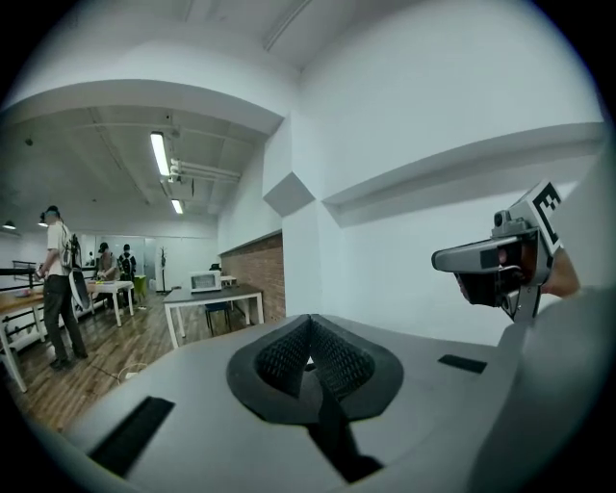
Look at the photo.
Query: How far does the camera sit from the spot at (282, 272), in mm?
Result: ~1559 millimeters
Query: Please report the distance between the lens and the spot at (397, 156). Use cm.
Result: ~48.2 centimeters
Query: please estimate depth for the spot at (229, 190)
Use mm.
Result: ~3606 millimeters
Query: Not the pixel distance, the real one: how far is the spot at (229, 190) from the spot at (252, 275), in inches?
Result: ~106.2 inches
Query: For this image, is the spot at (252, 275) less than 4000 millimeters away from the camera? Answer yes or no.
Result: yes
